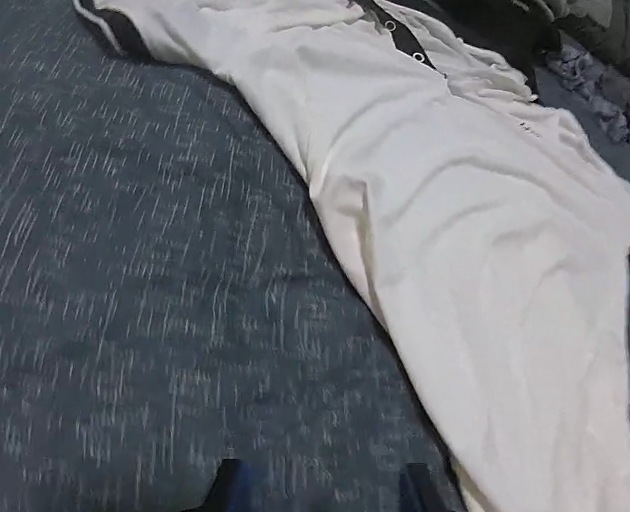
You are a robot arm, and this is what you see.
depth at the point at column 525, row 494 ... 229 mm
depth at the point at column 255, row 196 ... 278 mm
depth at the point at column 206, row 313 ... 225 mm
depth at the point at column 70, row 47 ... 283 mm
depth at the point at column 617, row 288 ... 404 mm
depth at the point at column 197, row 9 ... 304 mm
